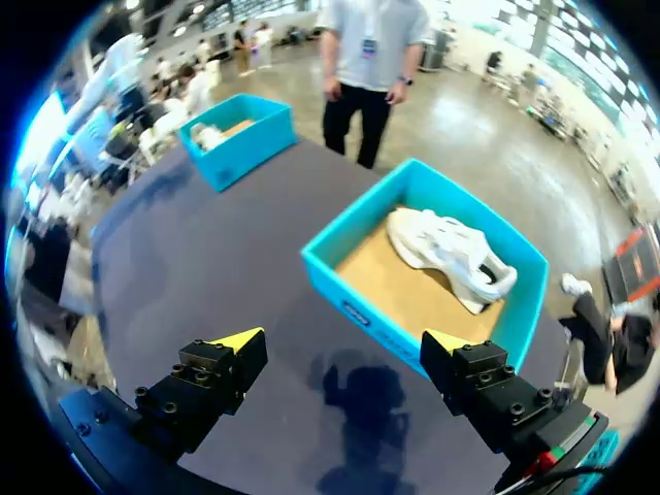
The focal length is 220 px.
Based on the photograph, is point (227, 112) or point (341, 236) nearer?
point (341, 236)

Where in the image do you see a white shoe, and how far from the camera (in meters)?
(451, 255), 0.346 meters

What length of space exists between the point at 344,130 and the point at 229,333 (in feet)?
4.351

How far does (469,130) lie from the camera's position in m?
2.269

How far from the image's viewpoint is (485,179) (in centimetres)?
177.3

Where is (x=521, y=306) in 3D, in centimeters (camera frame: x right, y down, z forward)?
(34.7, 10.5, 31.2)

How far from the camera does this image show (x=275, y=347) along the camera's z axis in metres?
0.362

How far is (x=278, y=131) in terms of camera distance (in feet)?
1.847

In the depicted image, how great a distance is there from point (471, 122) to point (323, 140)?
2356 mm

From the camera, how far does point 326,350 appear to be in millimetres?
363

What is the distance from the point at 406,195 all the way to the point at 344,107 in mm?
925

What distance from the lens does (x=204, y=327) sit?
36.8cm

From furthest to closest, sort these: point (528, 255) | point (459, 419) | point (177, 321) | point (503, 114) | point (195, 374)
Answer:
point (503, 114)
point (177, 321)
point (528, 255)
point (459, 419)
point (195, 374)

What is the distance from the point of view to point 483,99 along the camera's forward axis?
124.18 inches

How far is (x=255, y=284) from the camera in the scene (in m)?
0.419

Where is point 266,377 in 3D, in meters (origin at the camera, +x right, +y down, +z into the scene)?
(-0.142, 0.227, 0.332)

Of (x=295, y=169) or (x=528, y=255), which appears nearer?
(x=528, y=255)

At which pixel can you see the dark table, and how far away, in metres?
(207, 268), 0.431 metres

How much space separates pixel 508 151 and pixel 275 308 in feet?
11.147
